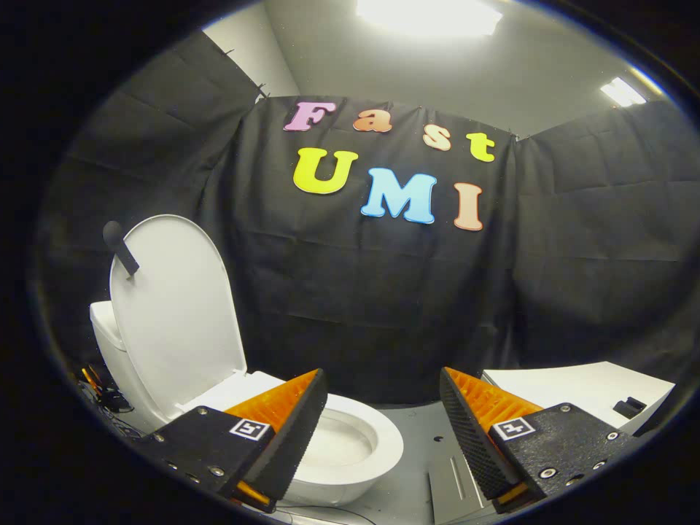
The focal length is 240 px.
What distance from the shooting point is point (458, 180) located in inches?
47.04

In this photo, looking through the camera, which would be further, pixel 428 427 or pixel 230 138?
pixel 230 138

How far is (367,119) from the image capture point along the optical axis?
1.223 metres

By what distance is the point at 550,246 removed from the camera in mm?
906

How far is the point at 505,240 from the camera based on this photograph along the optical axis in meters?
1.121

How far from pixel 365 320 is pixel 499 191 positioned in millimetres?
1165

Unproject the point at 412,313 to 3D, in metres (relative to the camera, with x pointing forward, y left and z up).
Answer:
(1.115, -0.301, -0.289)

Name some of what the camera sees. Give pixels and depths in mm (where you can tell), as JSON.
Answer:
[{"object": "booth wall", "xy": [376, 306], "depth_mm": 1111}, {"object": "toilet", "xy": [347, 445]}]

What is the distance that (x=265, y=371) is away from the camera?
105.8cm

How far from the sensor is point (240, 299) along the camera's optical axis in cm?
108.3

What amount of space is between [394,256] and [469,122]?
49.96 inches

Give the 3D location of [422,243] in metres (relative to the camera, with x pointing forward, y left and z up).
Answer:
(1.150, -0.359, 0.109)

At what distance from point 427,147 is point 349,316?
45.93 inches

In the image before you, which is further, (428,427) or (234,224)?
(234,224)

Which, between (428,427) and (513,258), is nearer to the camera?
(428,427)

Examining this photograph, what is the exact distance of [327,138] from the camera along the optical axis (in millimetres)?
1195

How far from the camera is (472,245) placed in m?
1.156

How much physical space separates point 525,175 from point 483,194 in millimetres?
358
